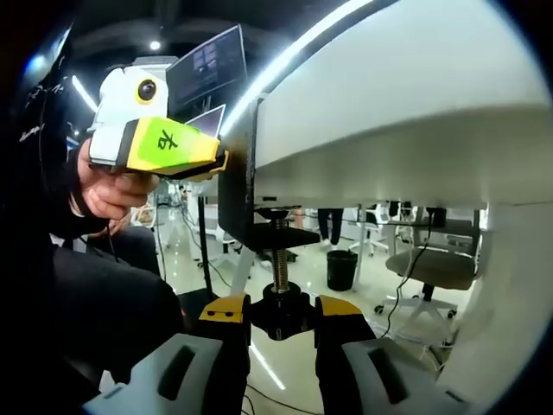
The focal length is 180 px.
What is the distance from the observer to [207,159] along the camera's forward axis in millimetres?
69

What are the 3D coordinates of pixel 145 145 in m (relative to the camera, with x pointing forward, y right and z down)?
(0.063, -0.065, -0.028)

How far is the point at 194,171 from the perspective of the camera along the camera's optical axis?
8.3cm

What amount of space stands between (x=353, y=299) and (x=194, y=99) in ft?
5.55

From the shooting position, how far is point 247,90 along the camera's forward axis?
2.83 meters

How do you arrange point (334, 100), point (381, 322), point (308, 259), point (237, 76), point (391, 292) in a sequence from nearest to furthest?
point (334, 100), point (237, 76), point (381, 322), point (391, 292), point (308, 259)

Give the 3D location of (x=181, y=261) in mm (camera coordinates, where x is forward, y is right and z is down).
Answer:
(1837, -1230, 649)

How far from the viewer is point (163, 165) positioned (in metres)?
0.07

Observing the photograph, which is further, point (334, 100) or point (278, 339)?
point (278, 339)

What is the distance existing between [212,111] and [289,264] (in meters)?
1.70

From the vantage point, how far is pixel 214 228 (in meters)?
1.44

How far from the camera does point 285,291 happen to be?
0.293ft

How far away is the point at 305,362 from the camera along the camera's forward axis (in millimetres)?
603

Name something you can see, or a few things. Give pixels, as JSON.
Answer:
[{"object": "desk", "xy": [415, 112]}]

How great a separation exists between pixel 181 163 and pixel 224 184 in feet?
0.07

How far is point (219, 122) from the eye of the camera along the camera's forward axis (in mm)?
748

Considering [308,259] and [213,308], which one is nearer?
[213,308]

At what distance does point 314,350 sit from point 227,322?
3.007 feet
